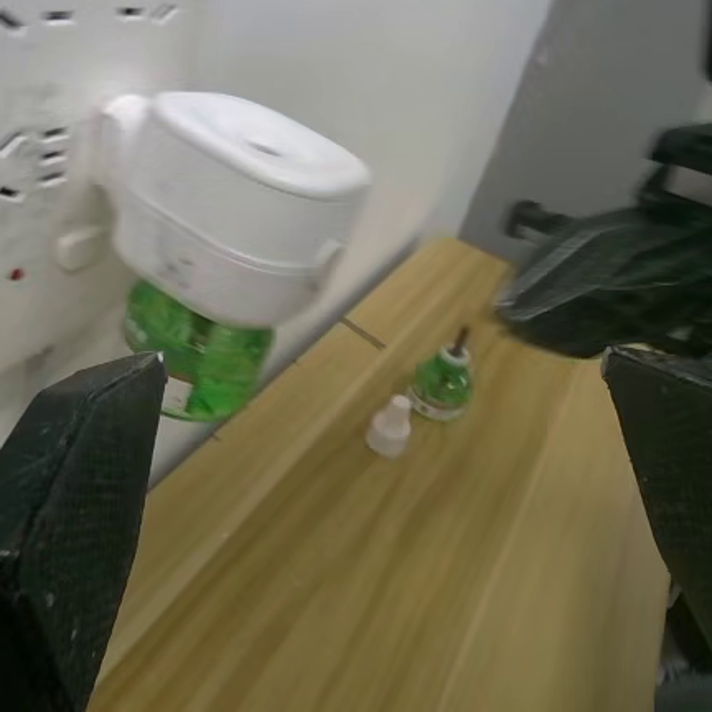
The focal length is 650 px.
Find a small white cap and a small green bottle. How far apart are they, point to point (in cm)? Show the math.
Small white cap: at (389, 430), depth ~ 44.2 cm
Small green bottle: at (440, 391), depth ~ 46.7 cm
Gap in the image plane ~ 4.5 cm
Depth gap = 46.7 - 44.2 = 2.5 cm
Total distance = sqrt(gap in the image plane**2 + depth gap**2) = sqrt(4.5**2 + 2.5**2) = 5.1 cm
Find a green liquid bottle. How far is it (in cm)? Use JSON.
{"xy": [213, 361], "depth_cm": 18.7}
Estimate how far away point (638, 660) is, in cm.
37.3
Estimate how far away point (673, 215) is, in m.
0.157
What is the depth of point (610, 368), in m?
0.104
